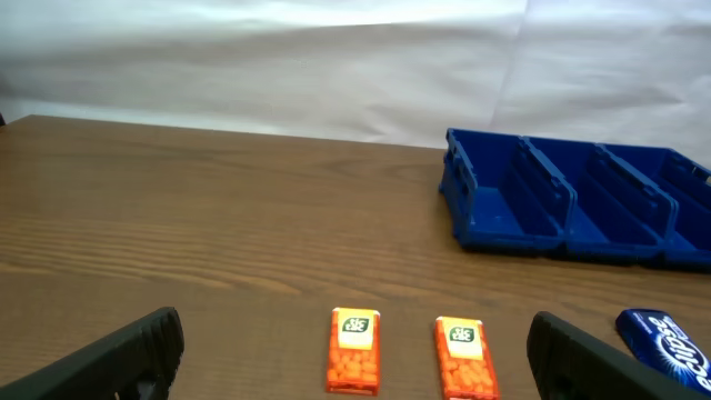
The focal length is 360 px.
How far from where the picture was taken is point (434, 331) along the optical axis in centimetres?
28.4

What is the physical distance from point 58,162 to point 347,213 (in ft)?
1.296

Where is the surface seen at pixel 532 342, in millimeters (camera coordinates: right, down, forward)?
(48, 36, 92)

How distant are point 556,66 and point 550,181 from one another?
0.251m

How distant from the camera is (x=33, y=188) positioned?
42.2cm

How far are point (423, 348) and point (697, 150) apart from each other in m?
0.636

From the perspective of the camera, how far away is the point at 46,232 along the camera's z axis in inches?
14.11

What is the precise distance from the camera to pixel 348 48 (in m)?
0.526

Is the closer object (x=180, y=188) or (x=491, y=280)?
(x=491, y=280)

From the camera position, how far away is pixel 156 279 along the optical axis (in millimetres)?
318

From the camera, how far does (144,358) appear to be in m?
0.084

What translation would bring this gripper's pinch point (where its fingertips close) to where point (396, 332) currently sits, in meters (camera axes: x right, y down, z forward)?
(0.039, 0.071, 0.194)

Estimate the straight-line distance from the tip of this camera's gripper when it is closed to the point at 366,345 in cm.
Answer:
18.0

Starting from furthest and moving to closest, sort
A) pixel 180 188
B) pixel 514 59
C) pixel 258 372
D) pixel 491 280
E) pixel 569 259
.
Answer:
pixel 514 59 → pixel 180 188 → pixel 569 259 → pixel 491 280 → pixel 258 372

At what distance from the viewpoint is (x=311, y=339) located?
279mm

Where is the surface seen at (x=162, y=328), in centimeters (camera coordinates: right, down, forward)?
(-4.7, 3.3, 9.1)

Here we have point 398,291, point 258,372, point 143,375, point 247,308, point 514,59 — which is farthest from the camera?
point 514,59

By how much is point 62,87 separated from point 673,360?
83.2cm

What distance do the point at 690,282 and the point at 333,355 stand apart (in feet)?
1.258

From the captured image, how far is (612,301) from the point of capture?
0.339m

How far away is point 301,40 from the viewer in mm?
525

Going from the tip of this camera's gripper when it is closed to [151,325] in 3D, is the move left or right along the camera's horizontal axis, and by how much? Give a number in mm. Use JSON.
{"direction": "left", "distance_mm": 48}

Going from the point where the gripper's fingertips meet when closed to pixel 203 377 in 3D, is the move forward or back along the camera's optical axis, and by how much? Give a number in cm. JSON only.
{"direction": "forward", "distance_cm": 15.1}

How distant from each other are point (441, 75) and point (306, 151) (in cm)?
23.5

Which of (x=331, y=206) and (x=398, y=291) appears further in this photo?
(x=331, y=206)

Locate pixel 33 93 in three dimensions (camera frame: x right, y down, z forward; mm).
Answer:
(-524, -179, 596)

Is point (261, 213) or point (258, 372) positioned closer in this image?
point (258, 372)
